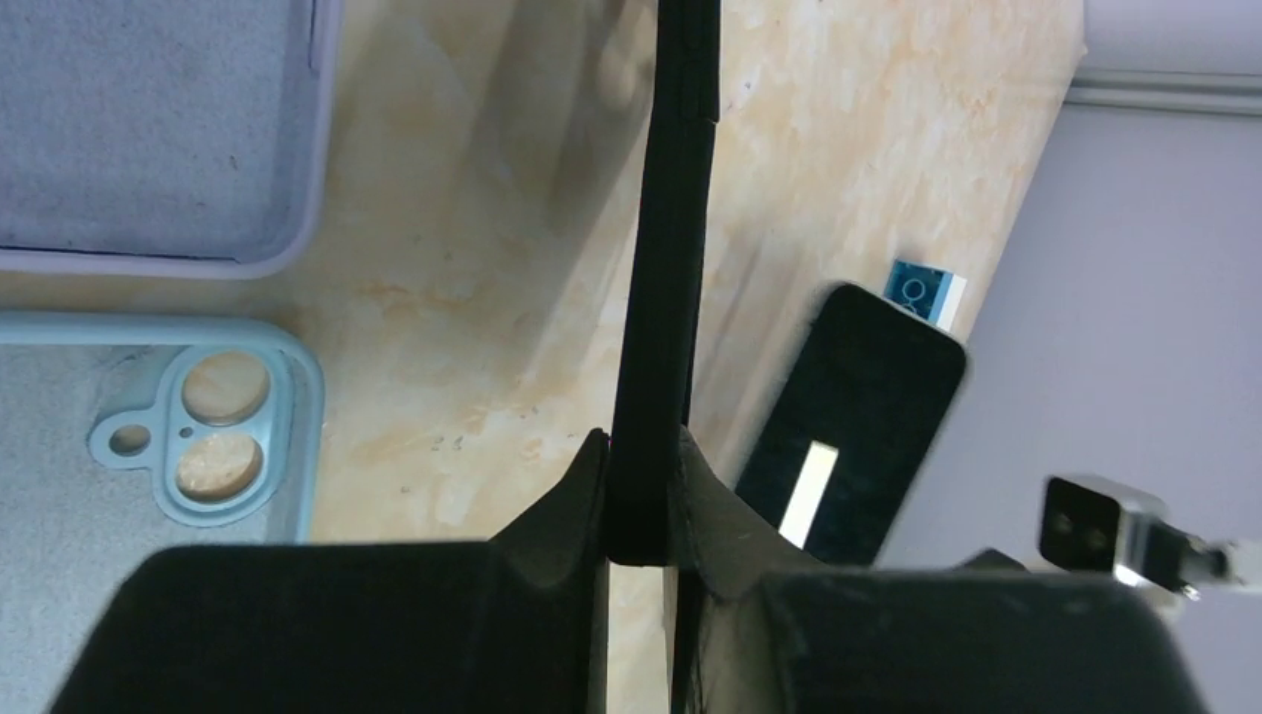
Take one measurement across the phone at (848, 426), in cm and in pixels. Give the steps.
Physical size ~ 6.0 cm
Opposite edges: (780, 393), (920, 462)
Size in pixels = sqrt((920 - 780)**2 + (462 - 393)**2) = 156 px
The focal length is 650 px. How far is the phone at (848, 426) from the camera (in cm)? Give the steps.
Distance = focal length * physical size / size in pixels = 650 * 6.0 / 156 = 25.0 cm
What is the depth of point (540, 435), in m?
0.21
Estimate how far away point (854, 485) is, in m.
0.24
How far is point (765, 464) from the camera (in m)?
0.24
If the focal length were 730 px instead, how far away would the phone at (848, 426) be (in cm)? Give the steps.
Distance = focal length * physical size / size in pixels = 730 * 6.0 / 156 = 28.1 cm
